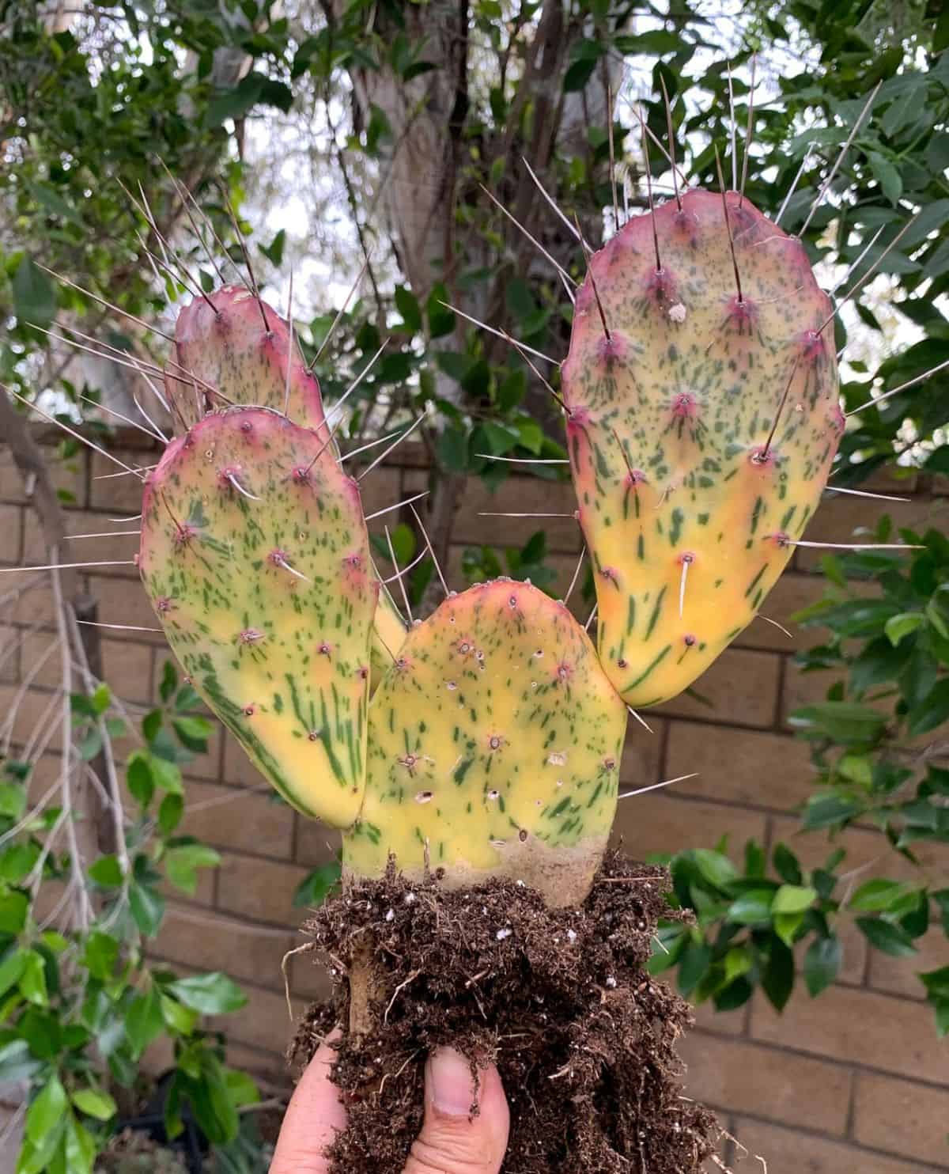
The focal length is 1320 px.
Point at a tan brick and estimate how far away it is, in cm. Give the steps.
Location: (766, 1082)
Edge pixels: (679, 1054), (847, 1105)
Span in pixels = sqrt((847 - 679)**2 + (1105 - 1054)**2) = 176 px
Actual span ~ 35.0 cm
Distance = focal length * actual span / span in pixels = 1320 * 35.0 / 176 = 262.5 cm
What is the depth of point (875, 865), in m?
2.452
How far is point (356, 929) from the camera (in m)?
1.362
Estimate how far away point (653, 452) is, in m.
1.327
